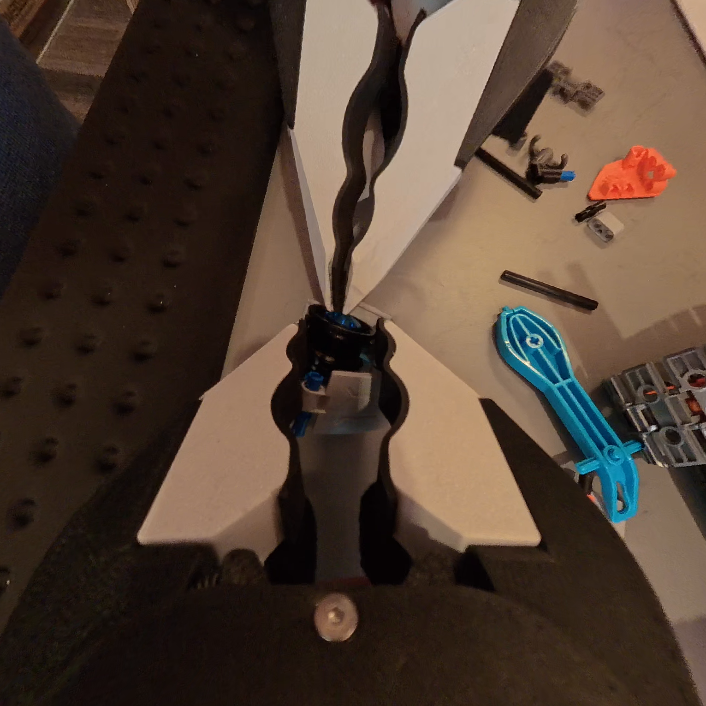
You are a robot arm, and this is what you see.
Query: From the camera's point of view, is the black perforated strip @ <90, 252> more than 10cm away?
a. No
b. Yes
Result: b
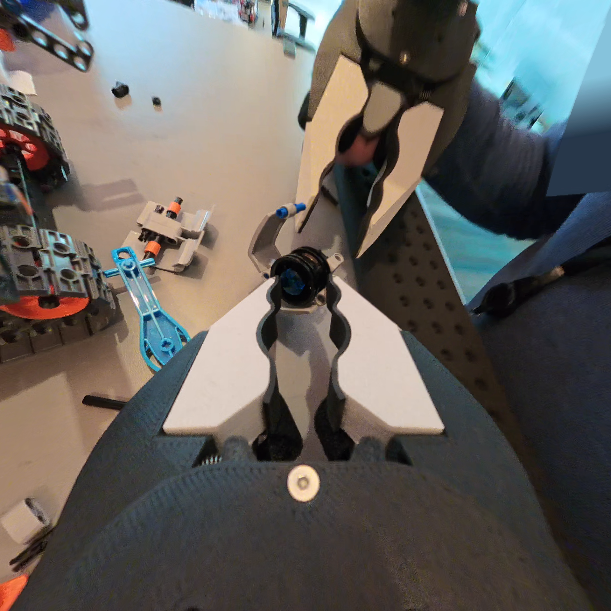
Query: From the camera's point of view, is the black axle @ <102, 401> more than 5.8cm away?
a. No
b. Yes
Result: b
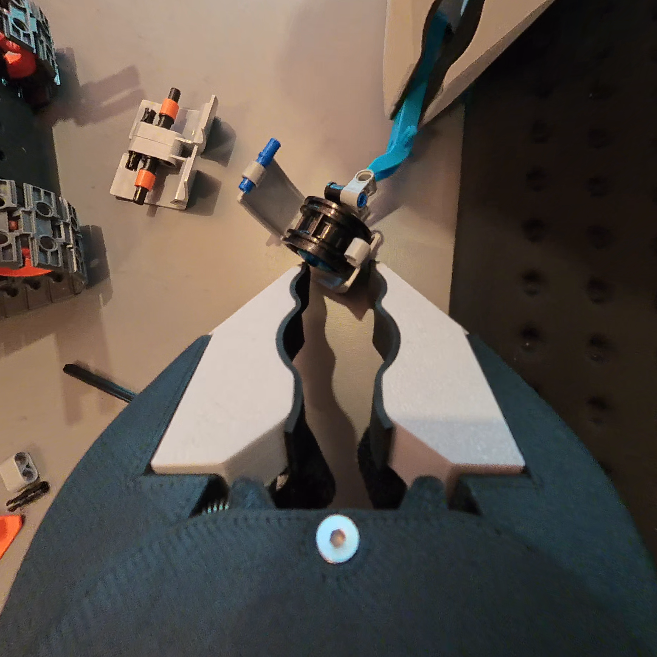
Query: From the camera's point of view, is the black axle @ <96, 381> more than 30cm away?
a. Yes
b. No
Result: b
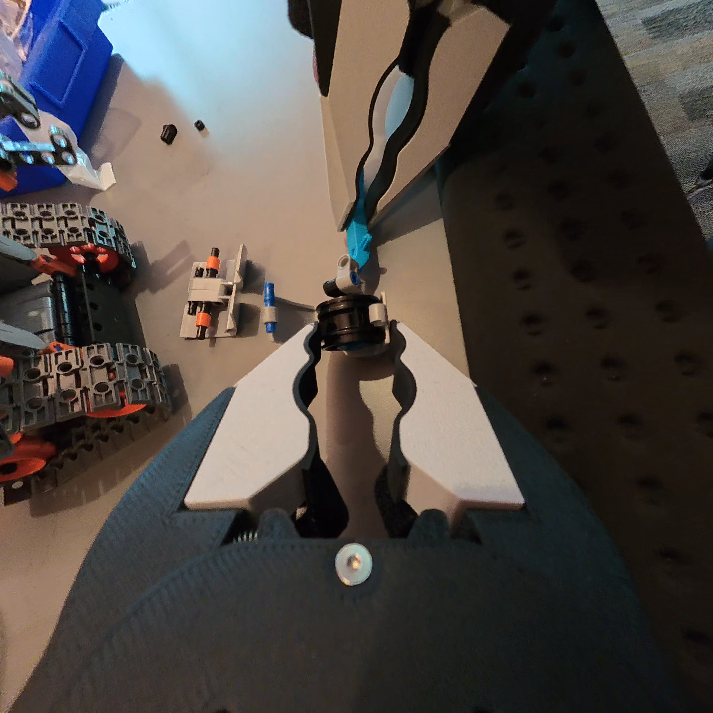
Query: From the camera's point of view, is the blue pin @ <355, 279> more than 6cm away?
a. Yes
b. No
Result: a
